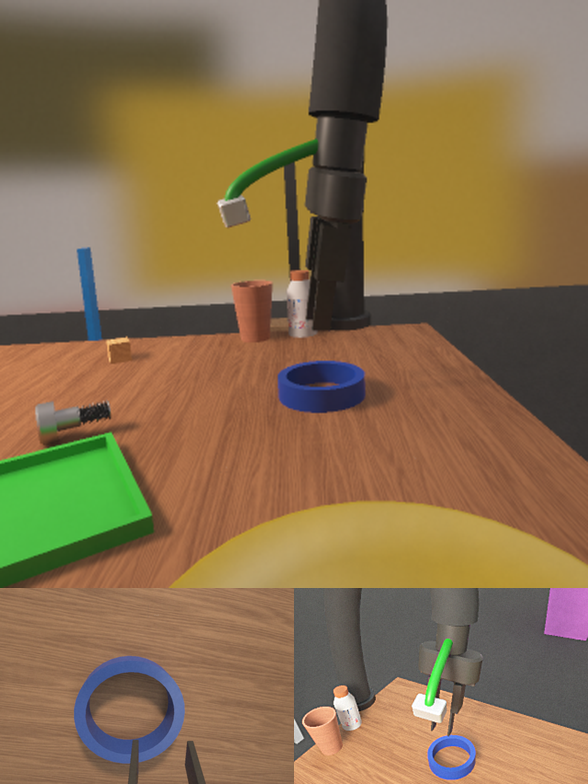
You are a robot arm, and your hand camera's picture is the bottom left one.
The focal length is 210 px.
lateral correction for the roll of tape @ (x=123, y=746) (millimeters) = left by 32
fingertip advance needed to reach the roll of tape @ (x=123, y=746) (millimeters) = 54
